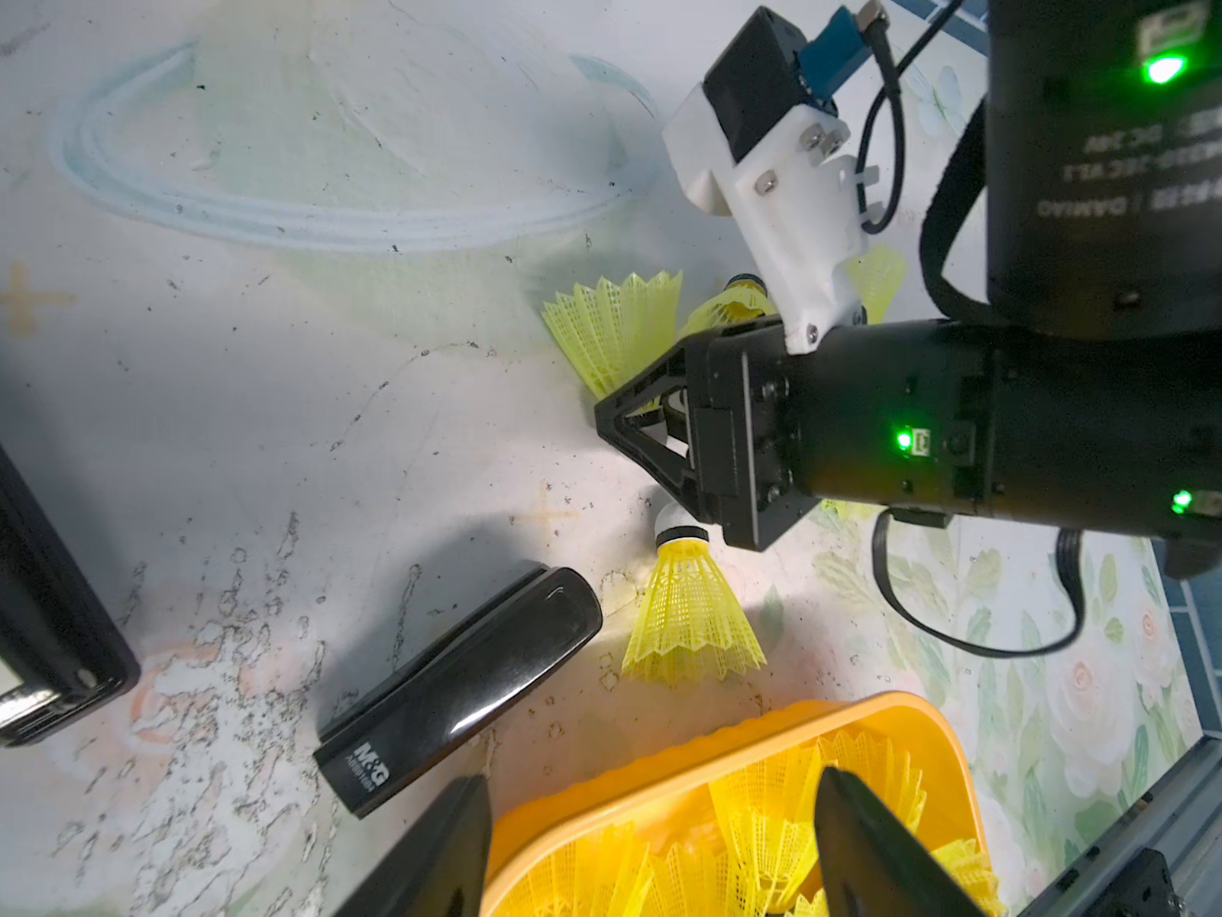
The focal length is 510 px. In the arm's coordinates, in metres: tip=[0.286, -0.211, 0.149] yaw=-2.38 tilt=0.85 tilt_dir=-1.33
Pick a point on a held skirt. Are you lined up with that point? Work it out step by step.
Held skirt: at (616, 335)
Spot straight below the gripper: (516, 706)
Offset right in the picture ~ 0.041 m
Offset up in the picture ~ 0.149 m
Picture right, in the arm's axes = (cos(yaw), sin(yaw)) = (cos(-2.38), sin(-2.38)) = (-0.724, -0.690)
Picture up, in the arm's axes = (-sin(yaw), cos(yaw)) = (0.690, -0.724)
Move = offset right * picture right + offset up * picture up = 0.041 * (-0.724, -0.690) + 0.149 * (0.690, -0.724) = (0.073, -0.136) m
Target = tip + move = (0.286, -0.211) + (0.073, -0.136) = (0.359, -0.347) m
Distance to move = sqrt(0.073**2 + (-0.136)**2) = 0.154 m
Lined up (within 0.02 m)? 0.154 >= 0.02, so no
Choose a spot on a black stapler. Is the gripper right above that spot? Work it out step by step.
Black stapler: at (460, 683)
Spot straight below the gripper: (516, 706)
Offset right in the picture ~ -0.019 m
Offset up in the picture ~ 0.007 m
Picture right, in the arm's axes = (cos(yaw), sin(yaw)) = (cos(-2.38), sin(-2.38)) = (-0.724, -0.690)
Picture up, in the arm's axes = (-sin(yaw), cos(yaw)) = (0.690, -0.724)
Move = offset right * picture right + offset up * picture up = -0.019 * (-0.724, -0.690) + 0.007 * (0.690, -0.724) = (0.019, 0.008) m
Target = tip + move = (0.286, -0.211) + (0.019, 0.008) = (0.305, -0.203) m
Distance to move = sqrt(0.019**2 + 0.008**2) = 0.021 m
Lined up (within 0.02 m)? 0.021 >= 0.02, so no
